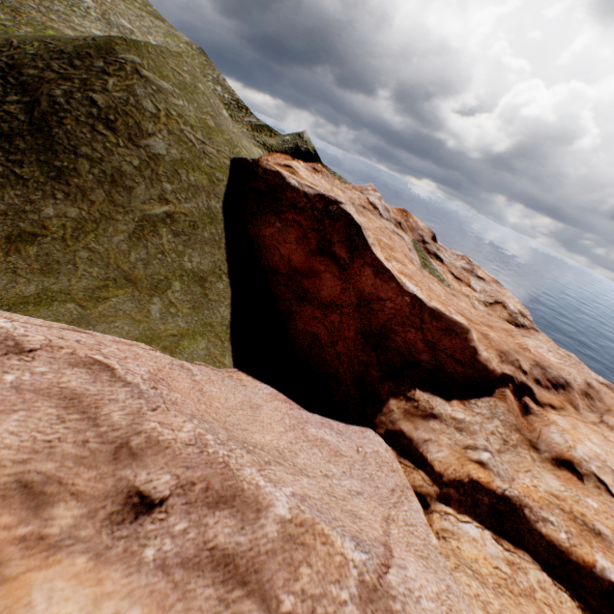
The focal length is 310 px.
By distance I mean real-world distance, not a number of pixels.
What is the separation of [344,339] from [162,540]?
13.6 meters

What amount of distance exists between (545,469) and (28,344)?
2878 cm

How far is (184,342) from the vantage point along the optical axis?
16420 mm

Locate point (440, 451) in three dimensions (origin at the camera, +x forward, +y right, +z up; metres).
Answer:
(17.99, 7.76, -8.37)

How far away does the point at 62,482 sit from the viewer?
28.9ft

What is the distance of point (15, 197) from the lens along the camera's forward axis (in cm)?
1485

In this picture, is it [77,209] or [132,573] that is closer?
[132,573]

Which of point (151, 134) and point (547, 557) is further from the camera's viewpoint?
point (151, 134)

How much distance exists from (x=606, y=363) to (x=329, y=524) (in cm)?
9552

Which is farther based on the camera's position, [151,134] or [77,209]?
[151,134]

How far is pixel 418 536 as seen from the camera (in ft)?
42.4

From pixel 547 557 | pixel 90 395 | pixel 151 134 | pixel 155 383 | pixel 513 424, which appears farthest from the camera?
pixel 513 424

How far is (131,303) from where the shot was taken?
15646 millimetres

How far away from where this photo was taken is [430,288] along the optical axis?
80.0ft

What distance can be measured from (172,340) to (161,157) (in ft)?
38.2

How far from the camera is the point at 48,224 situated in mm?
14933

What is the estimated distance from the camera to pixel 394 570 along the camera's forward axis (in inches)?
389

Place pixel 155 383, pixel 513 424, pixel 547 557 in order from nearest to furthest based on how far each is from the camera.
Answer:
pixel 155 383
pixel 547 557
pixel 513 424

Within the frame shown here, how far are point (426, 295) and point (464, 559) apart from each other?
14.3 meters

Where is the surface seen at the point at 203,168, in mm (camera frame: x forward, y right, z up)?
(21070, -7049, 9429)

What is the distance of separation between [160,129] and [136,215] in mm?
6546

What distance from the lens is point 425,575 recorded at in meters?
10.5

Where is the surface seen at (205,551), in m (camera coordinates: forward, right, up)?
(8.64, -2.83, -6.82)
